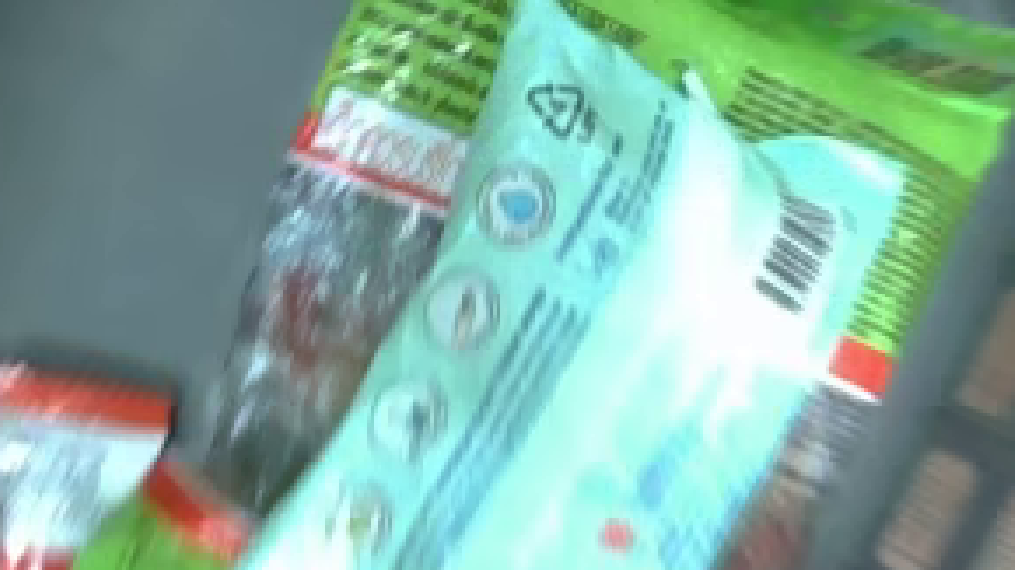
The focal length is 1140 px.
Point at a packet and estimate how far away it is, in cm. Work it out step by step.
Pixel: (477, 561)
Edge pixels: (389, 338), (736, 513)
Apparent span = √((736 - 389)² + (513 - 338)²) = 389 px
Physical span ≈ 7.1 cm
Distance = focal length · physical span / apparent span = 1140 · 7.1 / 389 = 20.8 cm
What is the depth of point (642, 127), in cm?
19.9
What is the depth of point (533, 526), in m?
0.193
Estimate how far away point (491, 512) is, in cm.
19.0
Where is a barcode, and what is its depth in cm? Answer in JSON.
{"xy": [806, 229], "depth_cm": 20.5}
